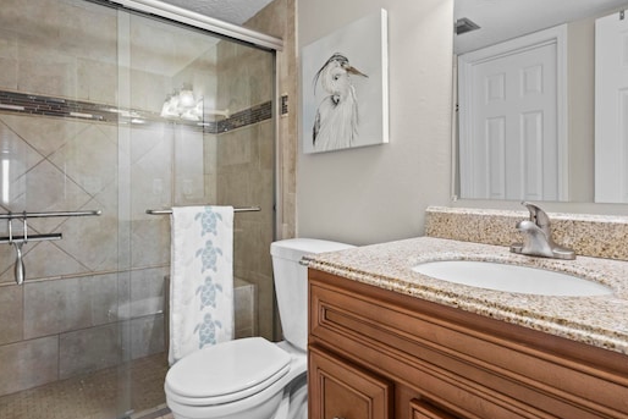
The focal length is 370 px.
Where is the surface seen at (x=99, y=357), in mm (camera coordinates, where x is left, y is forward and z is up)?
(1103, 2018, -764)

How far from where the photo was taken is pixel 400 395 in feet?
2.33

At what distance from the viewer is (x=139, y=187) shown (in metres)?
1.85

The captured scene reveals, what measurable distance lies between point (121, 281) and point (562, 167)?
78.6 inches

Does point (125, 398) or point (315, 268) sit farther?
point (125, 398)

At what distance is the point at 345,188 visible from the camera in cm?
167

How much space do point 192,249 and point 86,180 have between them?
2.36ft

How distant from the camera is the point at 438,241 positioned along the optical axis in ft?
3.86

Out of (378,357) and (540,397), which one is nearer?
(540,397)

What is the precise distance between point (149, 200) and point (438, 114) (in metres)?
1.40

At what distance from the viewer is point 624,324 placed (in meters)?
0.44

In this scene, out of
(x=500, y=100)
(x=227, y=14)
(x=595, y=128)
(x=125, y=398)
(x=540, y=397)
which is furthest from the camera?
(x=227, y=14)

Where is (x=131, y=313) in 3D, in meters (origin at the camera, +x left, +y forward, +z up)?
(0.92, 1.96, -0.53)

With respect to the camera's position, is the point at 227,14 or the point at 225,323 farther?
the point at 227,14

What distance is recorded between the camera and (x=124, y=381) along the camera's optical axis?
1.83 meters

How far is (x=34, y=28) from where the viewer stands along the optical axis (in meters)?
1.81

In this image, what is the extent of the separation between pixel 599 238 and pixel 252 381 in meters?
1.10

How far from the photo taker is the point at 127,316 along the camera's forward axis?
1962 mm

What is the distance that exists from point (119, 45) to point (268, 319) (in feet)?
5.22

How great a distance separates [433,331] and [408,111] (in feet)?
3.10

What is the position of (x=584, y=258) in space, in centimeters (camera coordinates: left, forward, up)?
(-67, 87, -12)

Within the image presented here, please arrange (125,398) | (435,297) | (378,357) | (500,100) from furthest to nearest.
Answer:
1. (125,398)
2. (500,100)
3. (378,357)
4. (435,297)

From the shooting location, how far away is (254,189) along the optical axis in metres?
2.11
